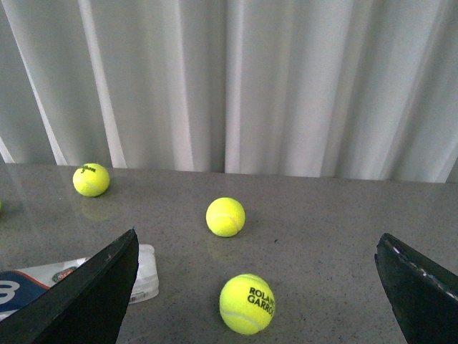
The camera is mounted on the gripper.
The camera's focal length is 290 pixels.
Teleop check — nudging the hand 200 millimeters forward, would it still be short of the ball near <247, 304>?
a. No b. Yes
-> a.
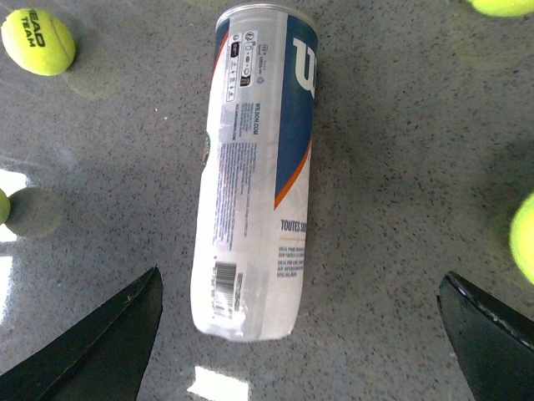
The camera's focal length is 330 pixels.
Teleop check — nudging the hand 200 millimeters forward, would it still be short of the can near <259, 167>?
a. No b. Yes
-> a.
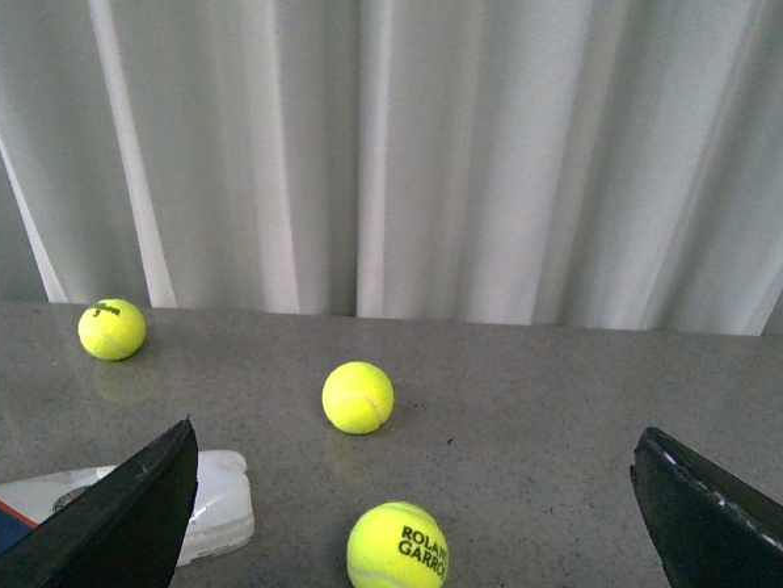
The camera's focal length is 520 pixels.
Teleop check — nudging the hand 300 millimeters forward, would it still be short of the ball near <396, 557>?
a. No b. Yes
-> a.
